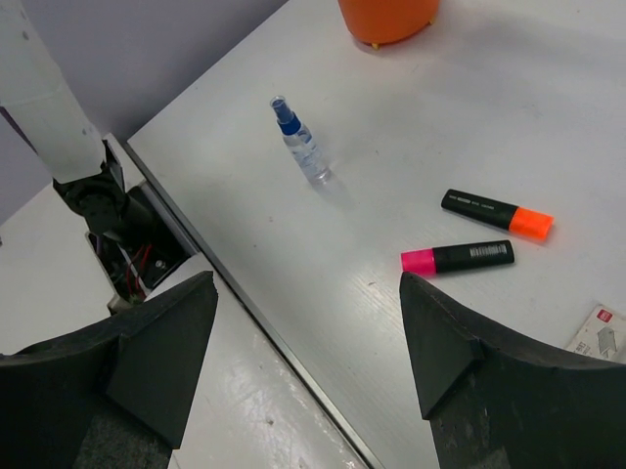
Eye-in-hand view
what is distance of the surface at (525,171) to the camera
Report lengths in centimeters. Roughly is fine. 40 centimeters
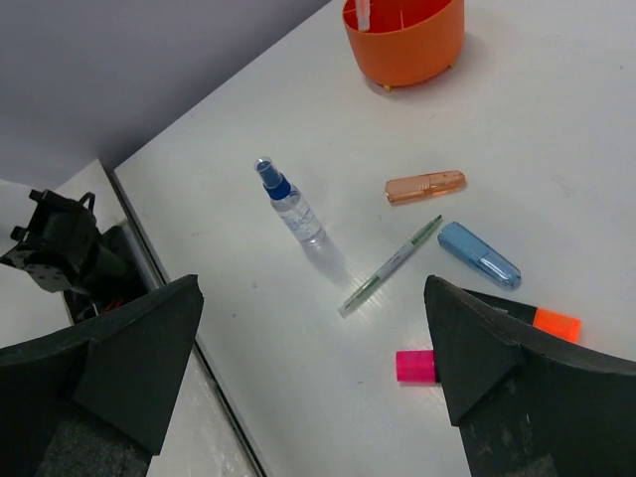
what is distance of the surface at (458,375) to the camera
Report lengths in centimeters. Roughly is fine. 11 centimeters
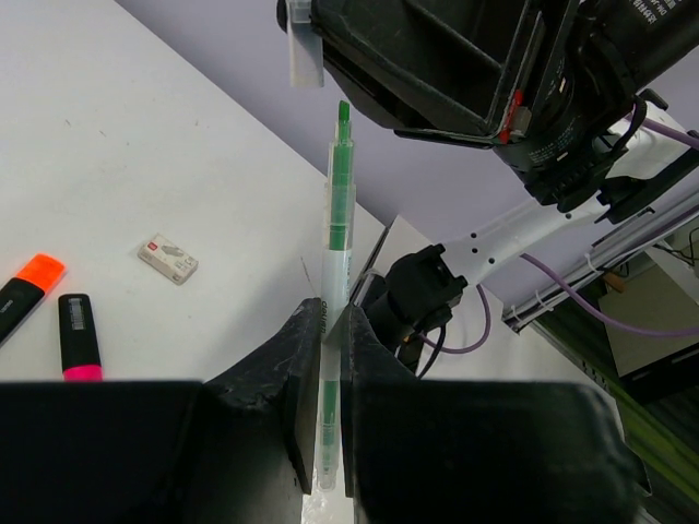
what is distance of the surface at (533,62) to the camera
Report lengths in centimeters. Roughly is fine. 16 centimeters
